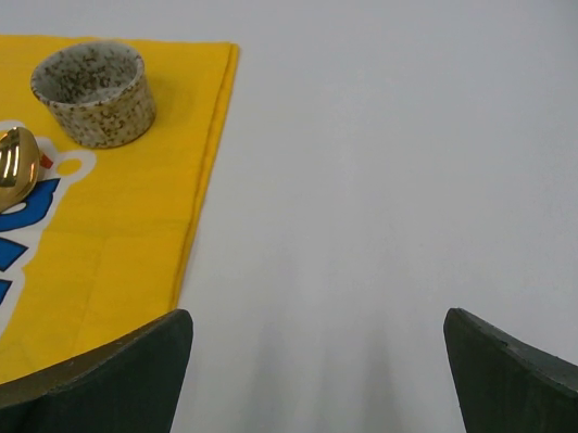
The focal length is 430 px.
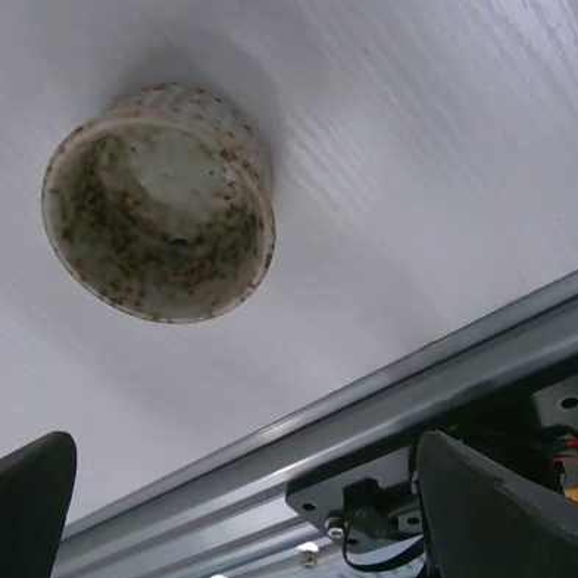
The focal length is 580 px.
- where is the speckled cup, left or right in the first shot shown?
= left
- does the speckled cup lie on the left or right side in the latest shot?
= left
